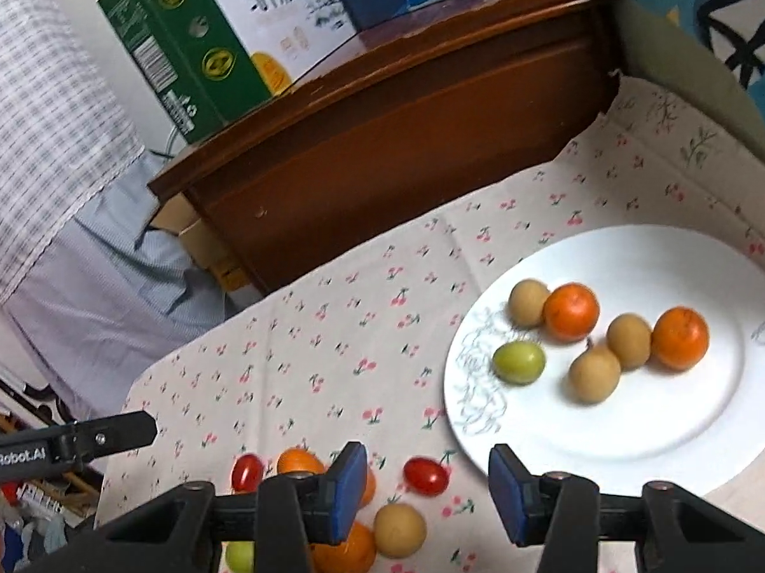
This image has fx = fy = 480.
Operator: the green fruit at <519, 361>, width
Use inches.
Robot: ~1.2 in
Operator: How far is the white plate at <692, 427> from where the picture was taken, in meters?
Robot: ~0.201 m
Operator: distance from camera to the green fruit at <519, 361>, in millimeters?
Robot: ~251 mm
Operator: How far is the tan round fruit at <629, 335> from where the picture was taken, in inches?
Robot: ~9.1 in
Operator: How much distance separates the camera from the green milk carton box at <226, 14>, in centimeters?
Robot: ~30.7 cm
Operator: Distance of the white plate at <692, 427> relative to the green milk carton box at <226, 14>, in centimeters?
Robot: ~44.9 cm
